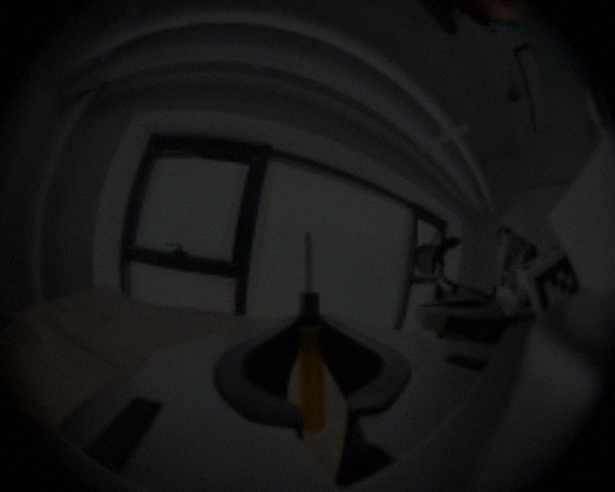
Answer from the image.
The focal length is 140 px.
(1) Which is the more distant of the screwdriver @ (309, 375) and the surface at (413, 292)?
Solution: the surface at (413, 292)
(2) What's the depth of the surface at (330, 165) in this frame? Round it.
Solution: 1.09 meters
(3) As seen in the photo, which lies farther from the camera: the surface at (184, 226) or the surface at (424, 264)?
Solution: the surface at (184, 226)
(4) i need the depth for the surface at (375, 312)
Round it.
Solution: 1.35 meters
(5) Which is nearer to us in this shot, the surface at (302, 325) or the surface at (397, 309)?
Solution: the surface at (302, 325)
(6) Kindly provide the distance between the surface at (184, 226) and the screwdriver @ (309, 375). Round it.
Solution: 1.16 meters
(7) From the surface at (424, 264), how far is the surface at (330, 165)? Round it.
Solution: 0.98 meters
